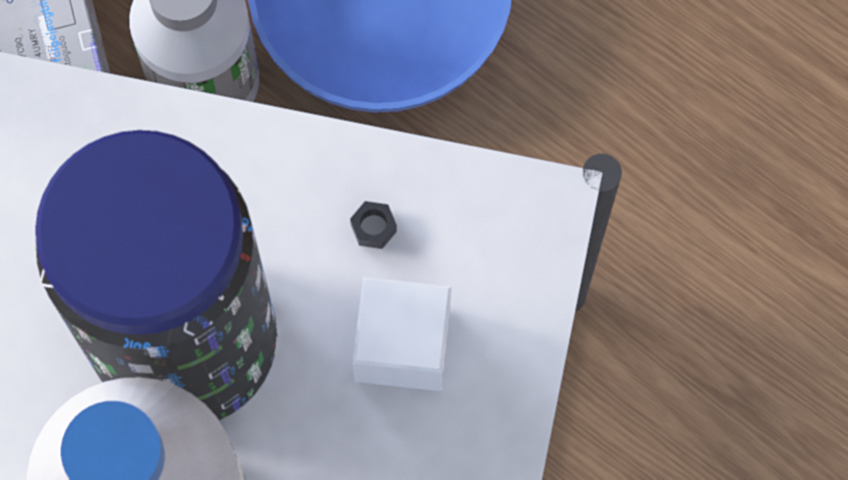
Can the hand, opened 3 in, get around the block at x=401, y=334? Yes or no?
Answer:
yes
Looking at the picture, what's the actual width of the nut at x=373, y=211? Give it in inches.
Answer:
0.7 in
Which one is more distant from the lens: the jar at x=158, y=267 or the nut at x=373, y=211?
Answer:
the nut
